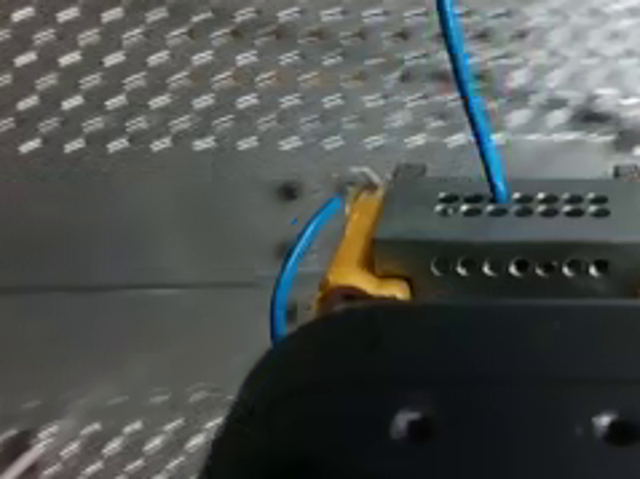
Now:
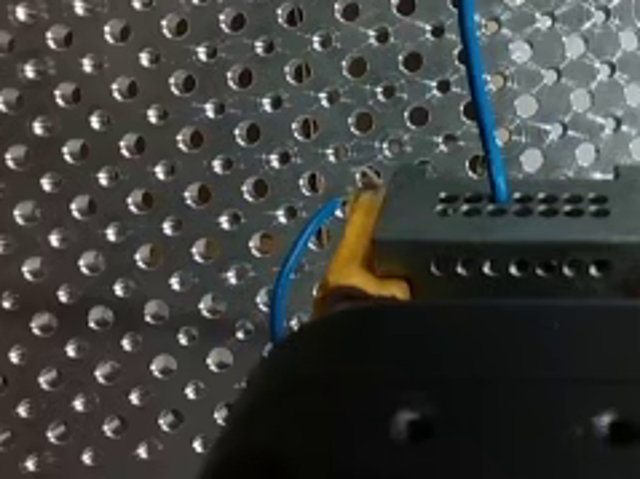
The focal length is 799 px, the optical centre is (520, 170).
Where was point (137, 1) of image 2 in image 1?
out of view
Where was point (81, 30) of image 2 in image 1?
out of view
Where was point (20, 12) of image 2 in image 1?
out of view
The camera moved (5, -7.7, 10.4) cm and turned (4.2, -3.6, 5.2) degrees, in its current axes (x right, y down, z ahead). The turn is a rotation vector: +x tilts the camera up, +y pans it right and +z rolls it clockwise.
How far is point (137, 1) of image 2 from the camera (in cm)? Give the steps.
Same point in image 1: out of view, so can't triangulate
Depth ≈ 28.4 cm
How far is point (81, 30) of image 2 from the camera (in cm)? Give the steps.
Same point in image 1: out of view, so can't triangulate
Depth ≈ 28.2 cm
